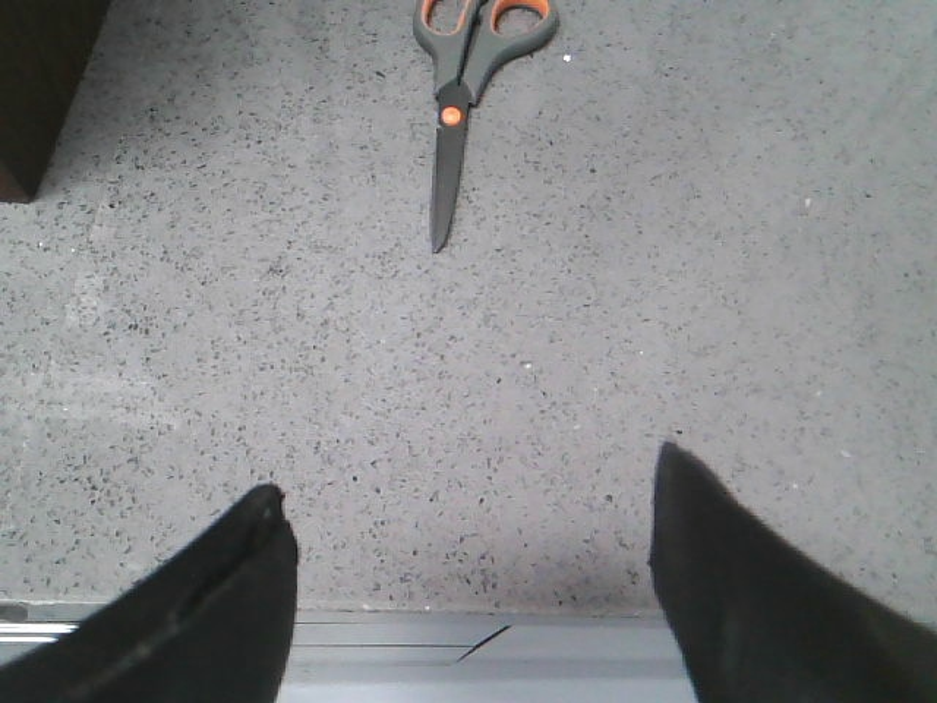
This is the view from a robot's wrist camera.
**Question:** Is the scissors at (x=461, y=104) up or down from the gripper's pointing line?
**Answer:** Up.

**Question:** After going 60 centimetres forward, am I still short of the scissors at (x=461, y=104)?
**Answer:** No.

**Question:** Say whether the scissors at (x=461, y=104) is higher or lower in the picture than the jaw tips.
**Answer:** Higher.

